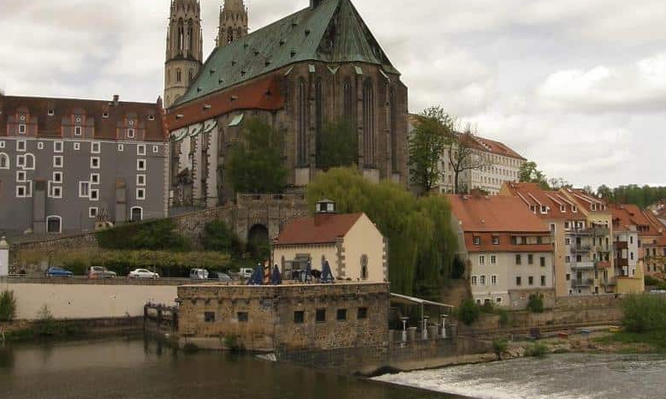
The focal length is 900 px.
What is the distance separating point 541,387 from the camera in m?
40.3

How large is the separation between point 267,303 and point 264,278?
307 centimetres

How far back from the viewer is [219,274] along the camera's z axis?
66471 millimetres

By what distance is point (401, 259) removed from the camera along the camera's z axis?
5958 centimetres

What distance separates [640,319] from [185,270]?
3386cm

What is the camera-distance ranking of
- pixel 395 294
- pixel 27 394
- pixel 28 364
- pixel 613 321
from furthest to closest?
pixel 613 321, pixel 395 294, pixel 28 364, pixel 27 394

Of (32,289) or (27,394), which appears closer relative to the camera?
(27,394)

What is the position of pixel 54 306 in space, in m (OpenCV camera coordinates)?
(-17.18, 6.57, 56.57)

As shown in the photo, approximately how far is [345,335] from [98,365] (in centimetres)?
1253

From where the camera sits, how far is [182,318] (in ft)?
160

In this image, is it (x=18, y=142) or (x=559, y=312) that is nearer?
(x=559, y=312)

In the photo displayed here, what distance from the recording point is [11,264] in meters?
67.2

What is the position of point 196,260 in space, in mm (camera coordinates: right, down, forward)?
(-10694, 4800, 71431)

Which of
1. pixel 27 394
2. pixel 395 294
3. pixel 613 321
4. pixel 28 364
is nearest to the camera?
pixel 27 394

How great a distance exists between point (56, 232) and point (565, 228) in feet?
145

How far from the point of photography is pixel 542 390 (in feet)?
130

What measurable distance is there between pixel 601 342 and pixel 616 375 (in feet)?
41.3

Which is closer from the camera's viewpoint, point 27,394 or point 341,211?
point 27,394

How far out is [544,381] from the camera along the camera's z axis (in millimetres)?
42034

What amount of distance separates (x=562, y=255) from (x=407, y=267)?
18.5m

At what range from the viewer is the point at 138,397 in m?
37.3

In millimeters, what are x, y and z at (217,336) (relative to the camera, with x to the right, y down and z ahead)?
(-6062, 7150, 47714)

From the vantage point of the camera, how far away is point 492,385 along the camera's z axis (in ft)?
134
